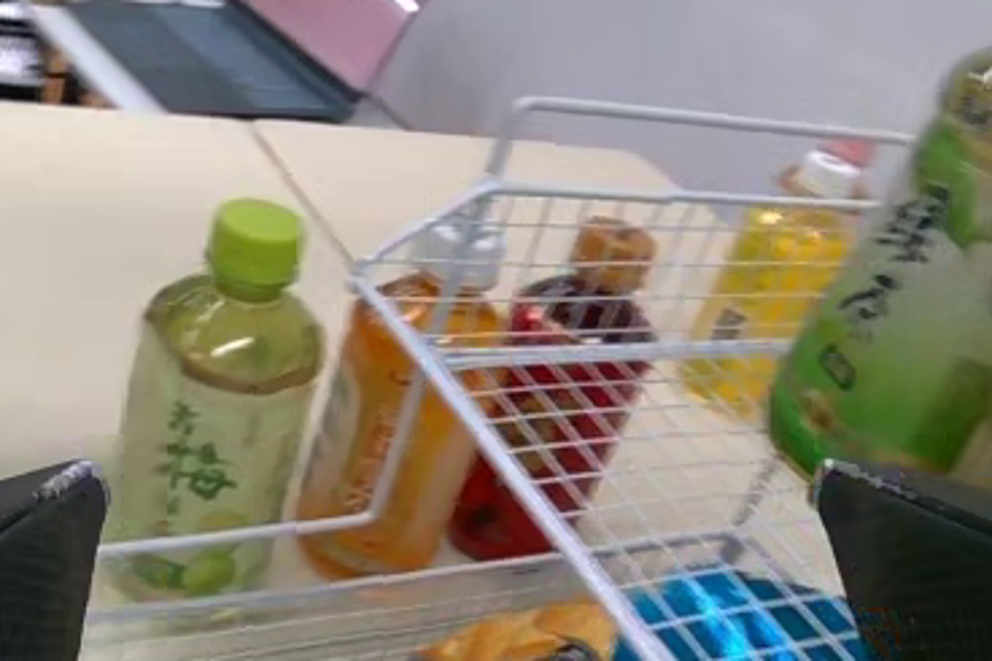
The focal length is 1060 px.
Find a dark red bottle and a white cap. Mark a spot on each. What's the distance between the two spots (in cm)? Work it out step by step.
Dark red bottle: pixel (572, 311), depth ≈ 41.5 cm
White cap: pixel (456, 254), depth ≈ 28.7 cm
Gap across the image ≈ 5.5 cm
Depth gap = 41.5 - 28.7 = 12.8 cm
Distance = sqrt(gap across the image^2 + depth gap^2) = sqrt(5.5^2 + 12.8^2) = 13.9 cm
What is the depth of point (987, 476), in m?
0.251
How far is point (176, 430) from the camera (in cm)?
34.8
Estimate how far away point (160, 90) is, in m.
1.071
